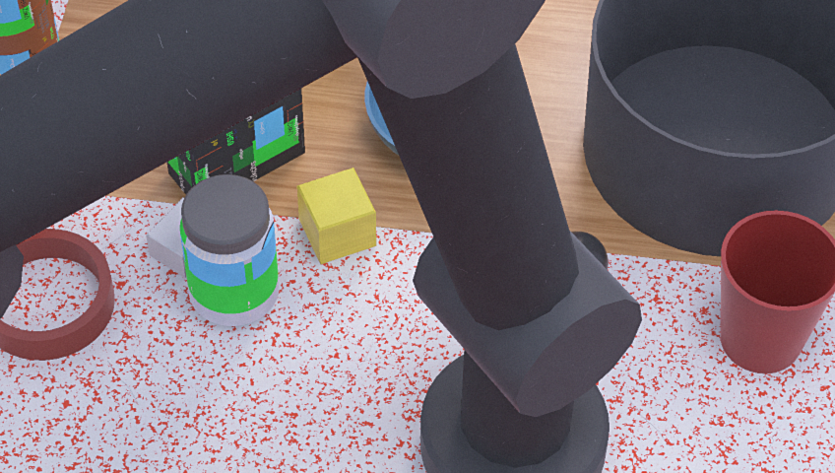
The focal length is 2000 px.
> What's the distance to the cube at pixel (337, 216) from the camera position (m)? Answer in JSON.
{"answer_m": 1.35}
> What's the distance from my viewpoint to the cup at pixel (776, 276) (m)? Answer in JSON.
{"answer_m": 1.34}
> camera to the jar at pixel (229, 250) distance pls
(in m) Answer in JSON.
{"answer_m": 1.28}
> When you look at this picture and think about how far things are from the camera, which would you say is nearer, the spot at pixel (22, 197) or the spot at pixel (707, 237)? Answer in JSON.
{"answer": "spot at pixel (22, 197)"}
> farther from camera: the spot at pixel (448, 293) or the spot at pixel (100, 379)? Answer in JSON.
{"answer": "spot at pixel (100, 379)"}
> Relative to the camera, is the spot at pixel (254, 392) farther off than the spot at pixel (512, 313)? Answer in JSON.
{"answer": true}
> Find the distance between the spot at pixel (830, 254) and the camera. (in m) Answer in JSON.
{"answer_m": 1.29}
